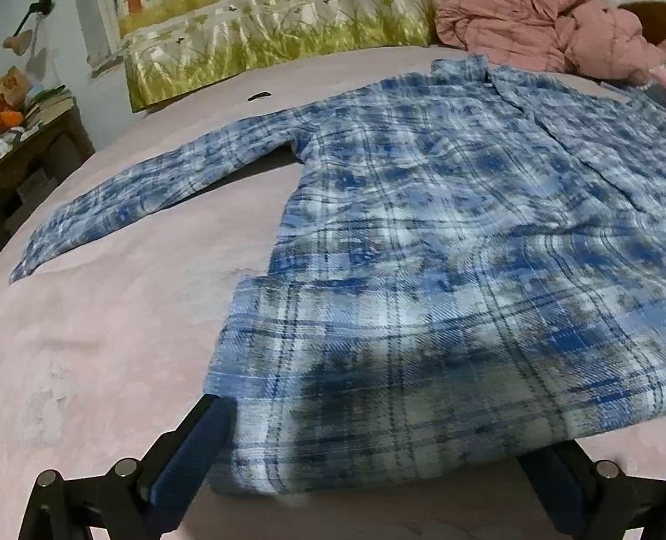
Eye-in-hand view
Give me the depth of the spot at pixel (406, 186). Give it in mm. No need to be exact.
approximately 243 mm
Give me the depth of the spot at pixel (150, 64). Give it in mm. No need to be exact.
approximately 899 mm
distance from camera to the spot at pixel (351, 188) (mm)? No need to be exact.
approximately 251 mm
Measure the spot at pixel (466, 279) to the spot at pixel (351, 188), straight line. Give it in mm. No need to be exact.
approximately 134 mm
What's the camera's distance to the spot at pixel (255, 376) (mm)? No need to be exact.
approximately 120 mm
